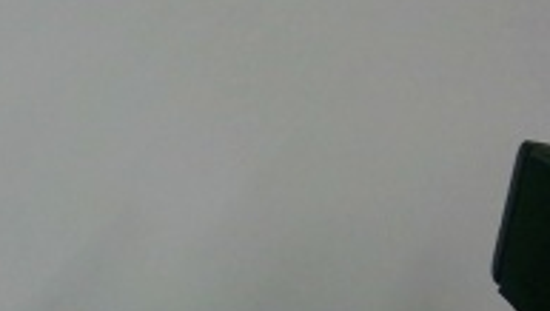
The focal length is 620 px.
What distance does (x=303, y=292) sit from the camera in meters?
0.148

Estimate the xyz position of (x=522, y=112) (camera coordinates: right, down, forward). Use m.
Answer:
(0.067, -0.011, 0.183)

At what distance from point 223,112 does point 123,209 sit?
46 mm

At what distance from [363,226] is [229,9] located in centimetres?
11.3

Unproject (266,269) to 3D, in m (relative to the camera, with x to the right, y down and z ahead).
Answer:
(-0.003, 0.028, 0.154)

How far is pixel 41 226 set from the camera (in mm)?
170

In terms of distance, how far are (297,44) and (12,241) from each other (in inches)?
4.48

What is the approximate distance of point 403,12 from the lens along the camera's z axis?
22.3cm

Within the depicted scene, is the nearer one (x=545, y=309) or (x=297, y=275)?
(x=545, y=309)

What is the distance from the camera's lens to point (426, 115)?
7.35 inches

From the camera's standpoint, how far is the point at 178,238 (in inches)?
6.41

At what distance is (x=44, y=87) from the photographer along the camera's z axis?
0.217 m

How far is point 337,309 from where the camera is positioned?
5.68 inches

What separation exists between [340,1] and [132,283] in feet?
0.431

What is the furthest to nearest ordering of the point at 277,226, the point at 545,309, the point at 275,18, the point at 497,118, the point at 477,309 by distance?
the point at 275,18 > the point at 497,118 > the point at 277,226 > the point at 477,309 > the point at 545,309

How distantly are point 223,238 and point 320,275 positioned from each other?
27mm

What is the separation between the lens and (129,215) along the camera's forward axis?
6.71 inches

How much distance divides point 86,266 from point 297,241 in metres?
0.056

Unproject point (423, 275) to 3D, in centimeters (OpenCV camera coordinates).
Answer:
(3.4, 2.8, 14.9)

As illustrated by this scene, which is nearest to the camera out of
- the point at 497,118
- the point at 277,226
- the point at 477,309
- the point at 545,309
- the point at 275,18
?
the point at 545,309

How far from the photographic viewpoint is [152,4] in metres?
0.247

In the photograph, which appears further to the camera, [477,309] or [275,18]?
[275,18]

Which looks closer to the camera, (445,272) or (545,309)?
(545,309)
